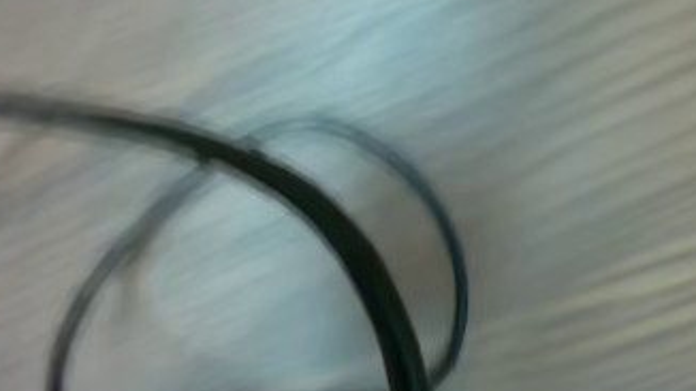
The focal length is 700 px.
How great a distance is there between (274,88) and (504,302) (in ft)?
0.397

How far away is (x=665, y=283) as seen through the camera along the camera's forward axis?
10.31 inches

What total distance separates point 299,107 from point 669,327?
17.0 cm

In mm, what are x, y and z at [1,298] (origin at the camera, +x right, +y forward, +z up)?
(-128, 279, -38)

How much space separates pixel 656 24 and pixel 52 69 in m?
0.230

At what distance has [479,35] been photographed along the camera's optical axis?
10.31 inches

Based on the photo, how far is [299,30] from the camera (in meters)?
0.266

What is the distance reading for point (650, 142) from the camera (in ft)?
0.851

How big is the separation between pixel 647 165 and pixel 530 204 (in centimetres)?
4.9

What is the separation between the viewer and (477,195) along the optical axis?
265mm

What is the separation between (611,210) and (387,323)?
9.8 cm

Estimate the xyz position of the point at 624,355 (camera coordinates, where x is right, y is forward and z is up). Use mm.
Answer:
(110, 264, -64)

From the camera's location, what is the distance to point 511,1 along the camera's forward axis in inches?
10.25

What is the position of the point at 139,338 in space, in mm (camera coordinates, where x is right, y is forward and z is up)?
(-77, 276, -54)

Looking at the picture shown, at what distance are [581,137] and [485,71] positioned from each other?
46 mm

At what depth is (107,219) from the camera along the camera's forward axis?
0.275 metres

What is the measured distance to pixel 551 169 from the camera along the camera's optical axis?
263 mm

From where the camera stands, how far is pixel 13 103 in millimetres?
275
